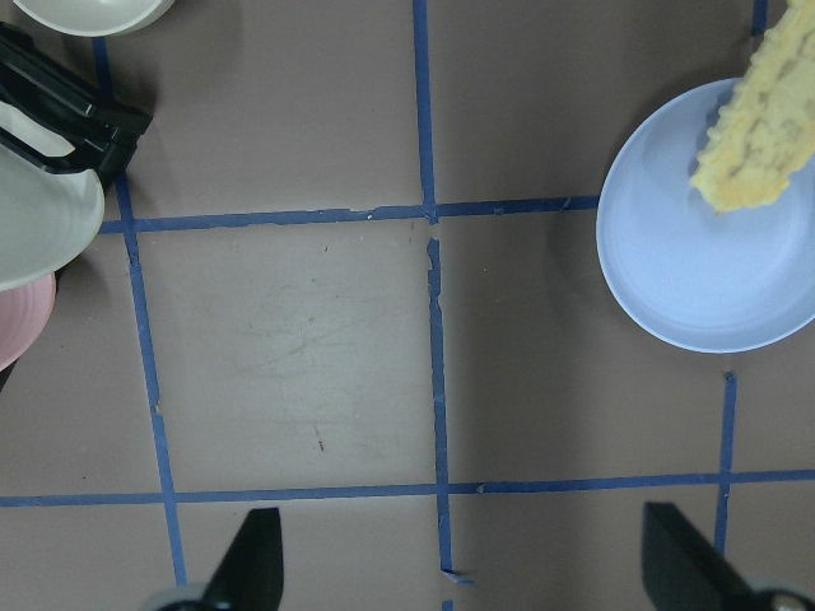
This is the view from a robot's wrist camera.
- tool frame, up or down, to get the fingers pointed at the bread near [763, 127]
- up
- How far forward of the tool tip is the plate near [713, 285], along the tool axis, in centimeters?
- 30.6cm
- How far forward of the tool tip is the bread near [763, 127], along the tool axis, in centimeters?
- 25.3cm
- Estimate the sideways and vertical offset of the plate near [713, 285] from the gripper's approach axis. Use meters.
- right by 0.224m / up by 0.042m
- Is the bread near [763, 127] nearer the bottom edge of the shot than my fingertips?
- no
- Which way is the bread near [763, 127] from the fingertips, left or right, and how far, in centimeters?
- right by 22.6cm
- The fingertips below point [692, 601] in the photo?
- no
